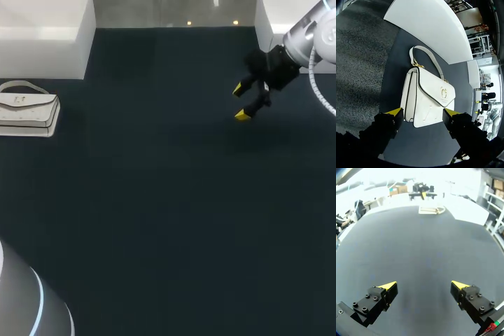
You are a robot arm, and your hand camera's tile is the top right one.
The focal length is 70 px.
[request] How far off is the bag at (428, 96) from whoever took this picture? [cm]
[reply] Roughly 16.4 centimeters.
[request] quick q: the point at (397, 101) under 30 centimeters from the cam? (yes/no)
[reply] Yes.
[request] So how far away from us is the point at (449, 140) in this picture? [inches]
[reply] Roughly 14.6 inches.
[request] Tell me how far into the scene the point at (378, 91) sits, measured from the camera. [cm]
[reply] Roughly 15.0 centimeters.
